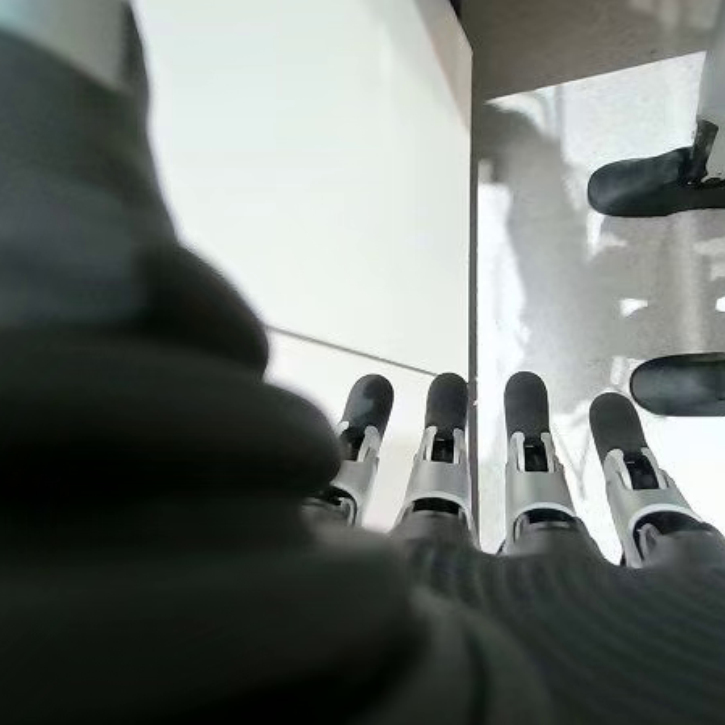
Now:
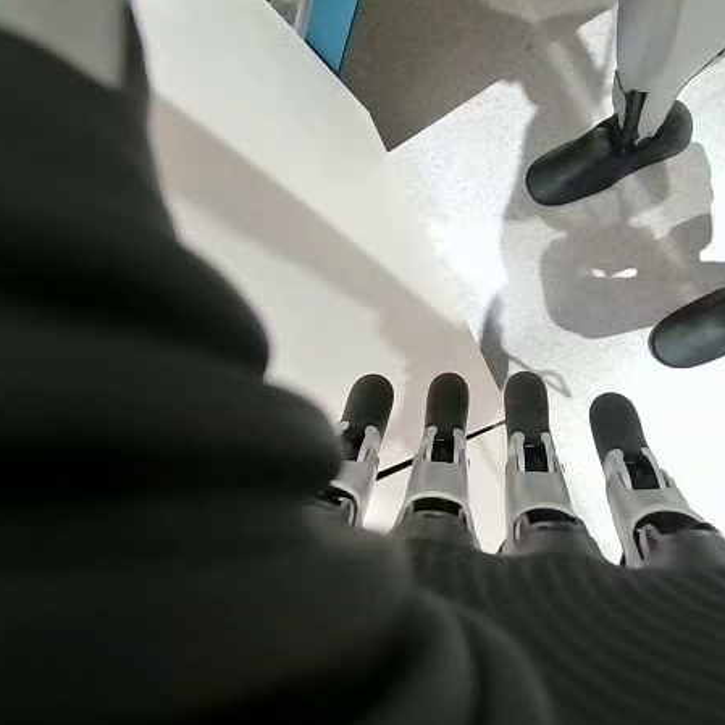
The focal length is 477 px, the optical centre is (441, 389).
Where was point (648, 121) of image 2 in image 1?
[718, 161]
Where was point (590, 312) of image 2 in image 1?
[592, 329]
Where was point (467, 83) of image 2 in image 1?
[579, 64]
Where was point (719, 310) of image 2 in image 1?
[704, 368]
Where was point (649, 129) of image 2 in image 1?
[720, 170]
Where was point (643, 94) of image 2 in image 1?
[715, 128]
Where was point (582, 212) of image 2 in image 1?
[628, 230]
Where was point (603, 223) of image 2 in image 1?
[642, 248]
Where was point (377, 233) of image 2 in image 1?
[410, 160]
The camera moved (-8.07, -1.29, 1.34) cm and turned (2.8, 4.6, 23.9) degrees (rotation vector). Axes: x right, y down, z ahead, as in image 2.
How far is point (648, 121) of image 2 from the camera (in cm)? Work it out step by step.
In image 1: (718, 161)
Lens distortion: small
With the camera's turn undone = (718, 161) rotated by (-2.8, -4.6, -23.9) degrees = (561, 117)
Parallax in x = 561 - 648 = -87 px
Pixels from centre = 561 - 441 = 120 px
Depth = (focal length * move right - pixels from centre * move ahead) / parallax = (477 * (-8.07) - 120 * 1.34) / (-87) = (-3849.39 - 160.8) / (-87) = -4010.19 / (-87) = 46.1 cm
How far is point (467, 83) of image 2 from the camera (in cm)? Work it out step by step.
In image 1: (579, 64)
Lens distortion: small
With the camera's turn undone = (579, 64) rotated by (-2.8, -4.6, -23.9) degrees = (404, 80)
Parallax in x = 404 - 467 = -63 px
Pixels from centre = 404 - 441 = -37 px
Depth = (focal length * move right - pixels from centre * move ahead) / parallax = (477 * (-8.07) - (-37) * 1.34) / (-63) = (-3849.39 - (-49.58)) / (-63) = -3799.81 / (-63) = 60.3 cm
